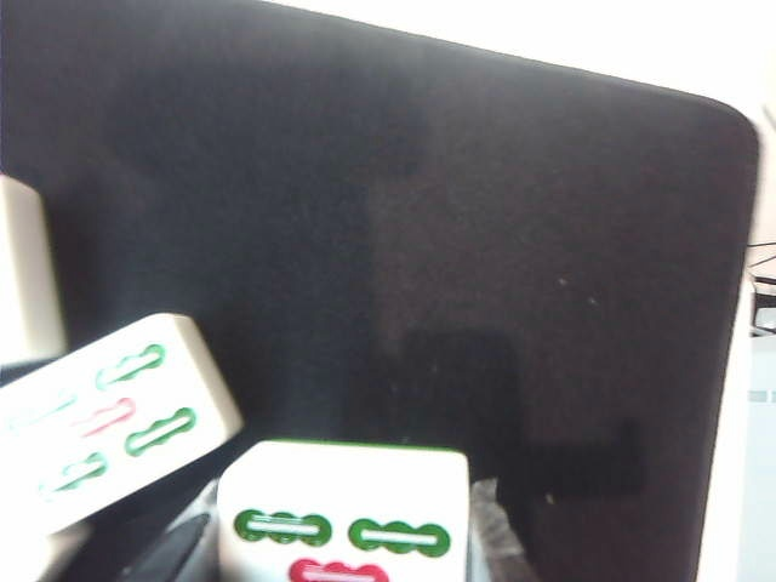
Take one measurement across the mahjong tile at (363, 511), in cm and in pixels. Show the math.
Physical size ≈ 4.1 cm
Opposite edges: (217, 511), (468, 511)
Apparent size = 468 - 217 = 251 px
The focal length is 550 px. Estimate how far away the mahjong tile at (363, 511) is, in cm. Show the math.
Distance = focal length * physical size / apparent size = 550 * 4.1 / 251 = 9.0 cm
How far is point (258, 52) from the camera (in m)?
0.159
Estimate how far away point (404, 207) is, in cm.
15.6
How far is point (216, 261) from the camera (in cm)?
15.1
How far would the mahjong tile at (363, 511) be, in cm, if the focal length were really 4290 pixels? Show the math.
Distance = focal length * physical size / apparent size = 4290 * 4.1 / 251 = 70.1 cm
